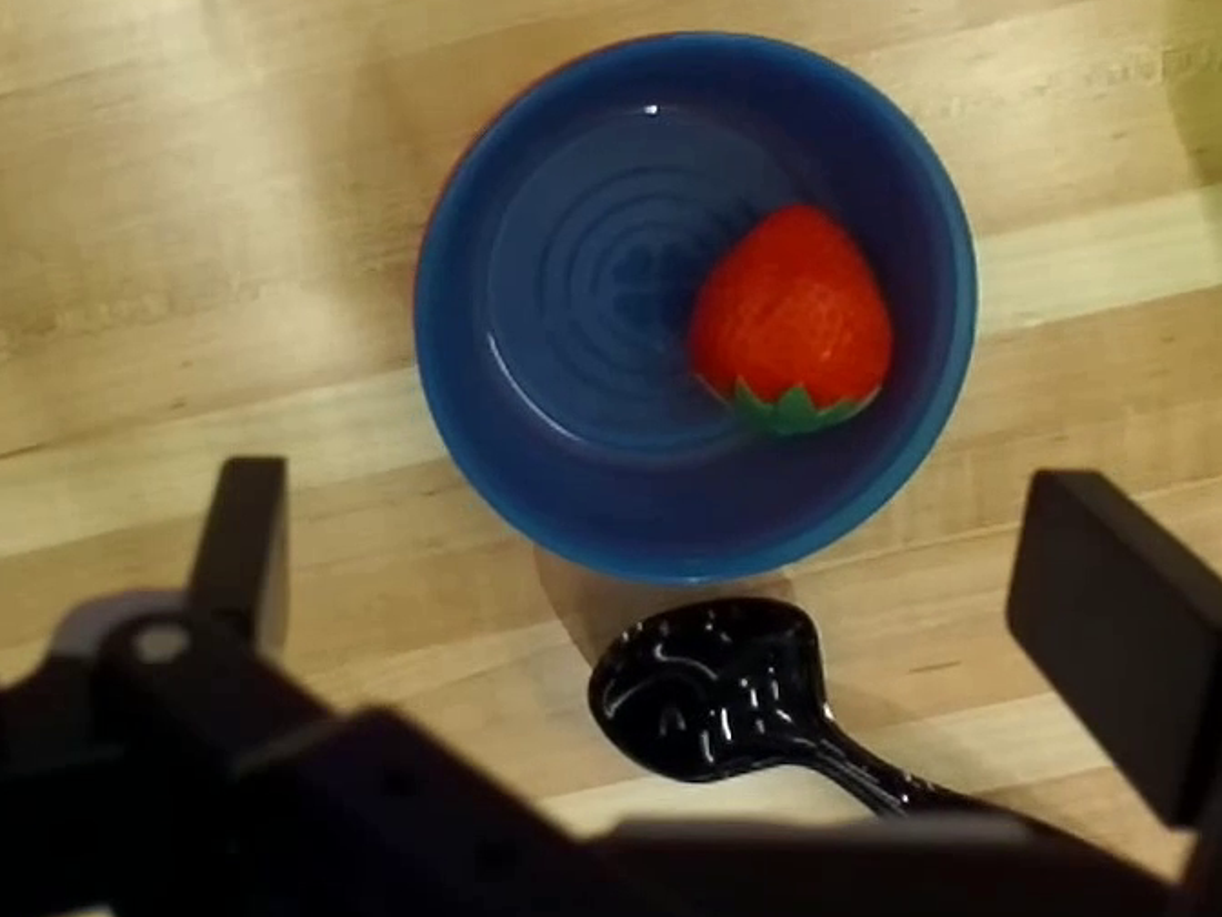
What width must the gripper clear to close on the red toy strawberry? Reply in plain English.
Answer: Maybe 44 millimetres.
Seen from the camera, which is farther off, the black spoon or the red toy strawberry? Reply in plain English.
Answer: Probably the black spoon.
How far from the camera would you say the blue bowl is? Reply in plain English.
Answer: About 322 millimetres.
